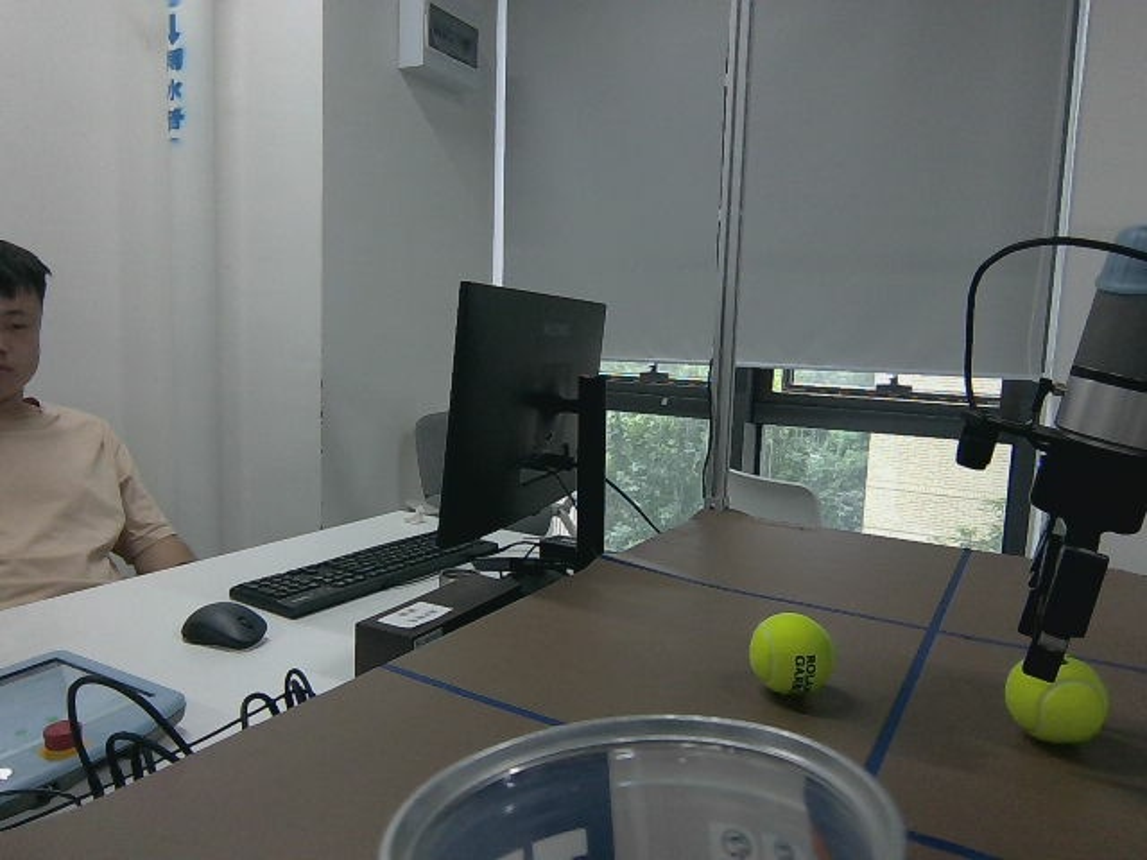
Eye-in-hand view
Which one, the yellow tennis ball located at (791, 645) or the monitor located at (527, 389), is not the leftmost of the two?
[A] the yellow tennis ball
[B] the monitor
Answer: A
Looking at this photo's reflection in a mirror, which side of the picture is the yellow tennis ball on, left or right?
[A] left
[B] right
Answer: A
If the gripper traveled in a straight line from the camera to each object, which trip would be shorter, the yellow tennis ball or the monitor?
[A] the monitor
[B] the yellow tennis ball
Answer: B
